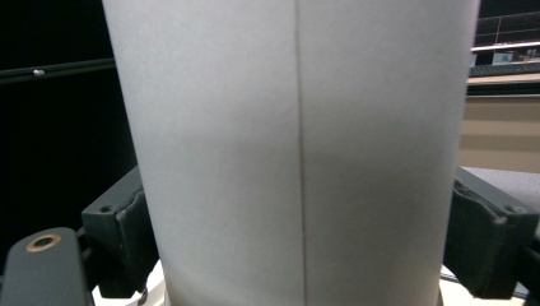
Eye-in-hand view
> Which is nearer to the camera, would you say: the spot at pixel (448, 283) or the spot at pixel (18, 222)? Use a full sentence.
Between the spot at pixel (448, 283) and the spot at pixel (18, 222), the lens is nearest to the spot at pixel (448, 283).
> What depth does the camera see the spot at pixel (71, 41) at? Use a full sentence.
The camera depth at the spot at pixel (71, 41) is 97.7 cm.
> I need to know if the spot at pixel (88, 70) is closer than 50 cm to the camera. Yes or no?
no
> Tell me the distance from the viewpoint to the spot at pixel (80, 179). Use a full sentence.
The camera is separated from the spot at pixel (80, 179) by 101.6 cm.
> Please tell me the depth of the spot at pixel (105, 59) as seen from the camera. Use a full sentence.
Looking through the camera, the spot at pixel (105, 59) is about 106.3 cm away.
